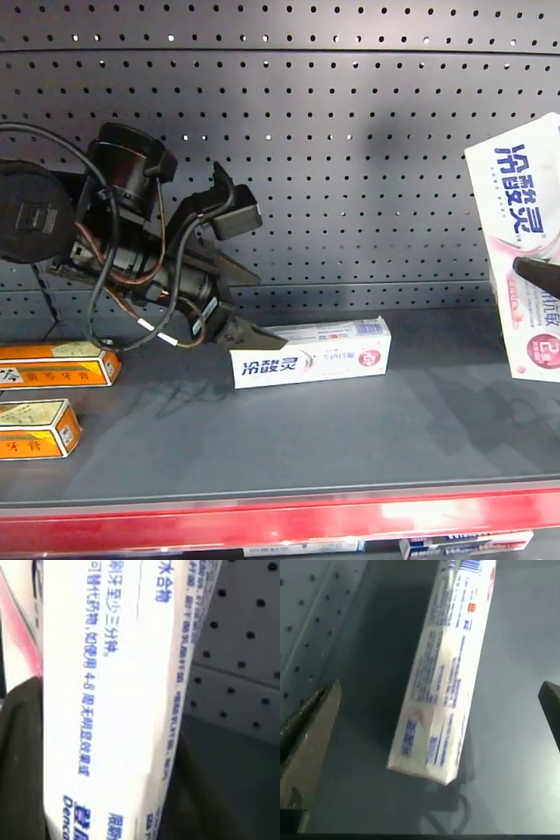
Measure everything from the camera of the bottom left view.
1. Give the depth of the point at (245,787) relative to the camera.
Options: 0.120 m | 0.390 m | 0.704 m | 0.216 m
0.390 m
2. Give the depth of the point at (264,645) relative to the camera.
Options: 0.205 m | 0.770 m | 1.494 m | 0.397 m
0.397 m
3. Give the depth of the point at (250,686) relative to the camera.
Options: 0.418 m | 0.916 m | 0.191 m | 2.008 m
0.418 m
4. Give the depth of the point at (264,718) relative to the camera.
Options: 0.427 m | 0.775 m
0.427 m
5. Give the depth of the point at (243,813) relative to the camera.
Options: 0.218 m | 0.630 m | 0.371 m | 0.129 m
0.371 m
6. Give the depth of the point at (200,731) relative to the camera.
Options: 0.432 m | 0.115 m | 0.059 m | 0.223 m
0.432 m
